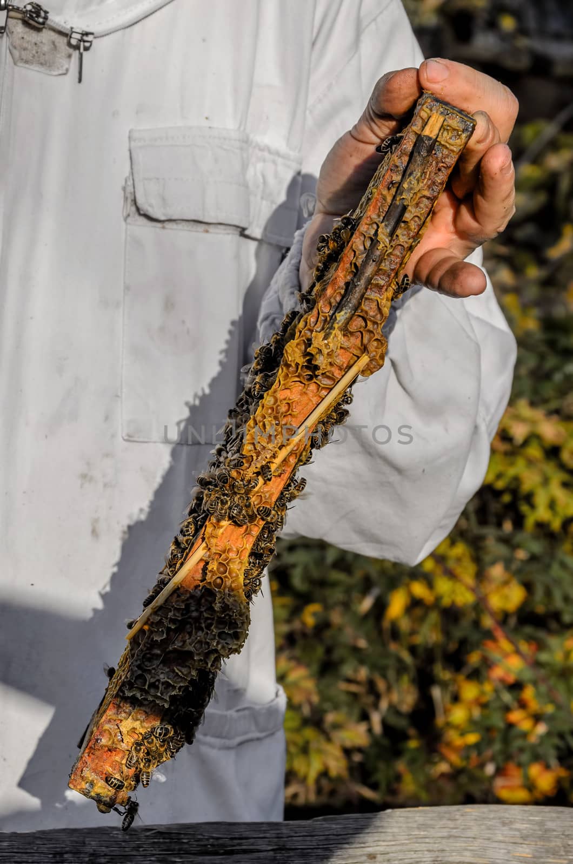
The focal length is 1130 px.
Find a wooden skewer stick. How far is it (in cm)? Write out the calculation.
Location: (276, 462)
Edges: (128, 641), (367, 356)
Size in pixels = √((367 - 128)² + (641 - 356)²) = 372 px
Real size ≈ 19.4 cm
Distance = focal length × real size / size in pixels = 1130 × 19.4 / 372 = 58.9 cm
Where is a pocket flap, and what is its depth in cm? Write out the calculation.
Location: (217, 180)
Edges: (132, 157), (298, 201)
Size in pixels = √((298 - 132)² + (201 - 157)²) = 172 px
Real size ≈ 10.7 cm
Distance = focal length × real size / size in pixels = 1130 × 10.7 / 172 = 70.3 cm
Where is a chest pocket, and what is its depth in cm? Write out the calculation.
Location: (197, 272)
Edges: (162, 440), (222, 129)
Size in pixels = √((222 - 162)² + (440 - 129)²) = 317 px
Real size ≈ 20.0 cm
Distance = focal length × real size / size in pixels = 1130 × 20.0 / 317 = 71.3 cm
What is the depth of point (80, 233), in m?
0.69
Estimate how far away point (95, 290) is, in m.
0.69
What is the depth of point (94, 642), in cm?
69.9
